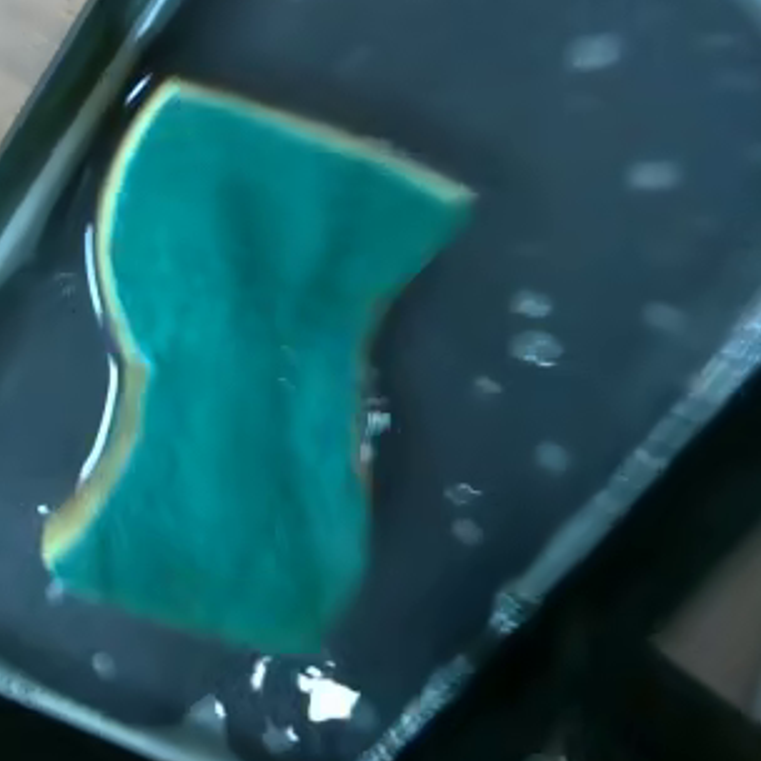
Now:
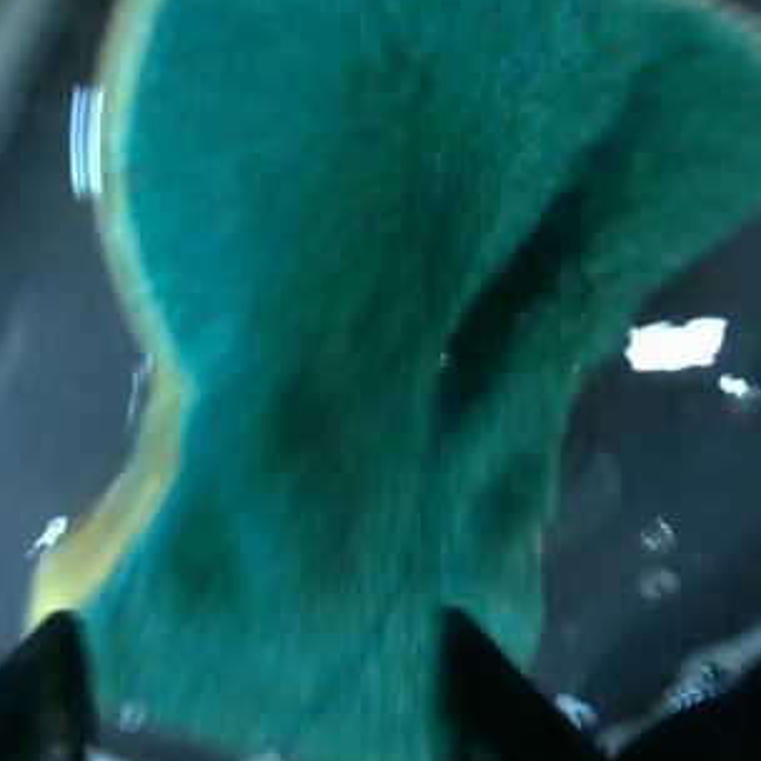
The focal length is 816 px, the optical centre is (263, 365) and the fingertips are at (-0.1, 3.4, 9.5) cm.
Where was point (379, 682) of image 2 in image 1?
[275, 572]
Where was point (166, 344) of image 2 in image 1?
[131, 343]
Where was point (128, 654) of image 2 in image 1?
[110, 563]
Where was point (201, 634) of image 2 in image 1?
[155, 536]
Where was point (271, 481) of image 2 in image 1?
[194, 419]
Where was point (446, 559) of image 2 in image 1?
[302, 474]
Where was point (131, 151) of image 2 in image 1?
[118, 237]
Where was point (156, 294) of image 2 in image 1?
[130, 310]
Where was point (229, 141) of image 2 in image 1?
[167, 230]
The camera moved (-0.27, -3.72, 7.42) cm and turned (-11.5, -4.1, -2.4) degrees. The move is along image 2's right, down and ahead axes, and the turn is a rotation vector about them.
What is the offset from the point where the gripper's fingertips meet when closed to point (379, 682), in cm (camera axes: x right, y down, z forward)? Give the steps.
Match in image 1: (275, 572)
Lens distortion: small
Without the rotation = (275, 572) rotated by (11.5, 4.1, 2.4) degrees = (327, 406)
Disparity in y = 406 − 682 = -276 px
Pixels from centre = 406 − 365 = 41 px
Depth = (focal length × move down − pixels from centre × move ahead) / disparity = (816 × (-3.72) − 41 × 7.42) / (-276) = (-3035.52 − 304.22) / (-276) = -3339.74 / (-276) = 12.1 cm
Right of the camera = (x − centre x) × depth / focal length = (379 − 263) × 12.1 / 816 = 1.7 cm
Down from the camera = (y − centre y) × depth / focal length = (682 − 365) × 12.1 / 816 = 4.7 cm
From the fingertips = (right, down, depth) − fingertips = (1.7, 4.7, 12.1) − (-0.1, 3.4, 9.5) = (1.8, 1.3, 2.6) cm
Would the fingertips close on that exact spot? no
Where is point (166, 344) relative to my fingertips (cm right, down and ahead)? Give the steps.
Match in image 1: (131, 343)
Lens distortion: small
Without the rotation = (131, 343) rotated by (11.5, 4.1, 2.4) degrees = (192, 172)
Disparity in y = 172 − 344 = -172 px
Pixels from centre = 172 − 365 = -193 px
Depth = (focal length × move down − pixels from centre × move ahead) / disparity = (816 × (-3.72) − (-193) × 7.42) / (-172) = (-3035.52 − (-1432.06)) / (-172) = -1603.46 / (-172) = 9.3 cm
Right of the camera = (x − centre x) × depth / focal length = (166 − 263) × 9.3 / 816 = -1.1 cm
Down from the camera = (y − centre y) × depth / focal length = (344 − 365) × 9.3 / 816 = -0.2 cm
From the fingertips = (right, down, depth) − fingertips = (-1.1, -0.2, 9.3) − (-0.1, 3.4, 9.5) = (-1.0, -3.6, -0.2) cm
Would the fingertips close on that exact spot? no
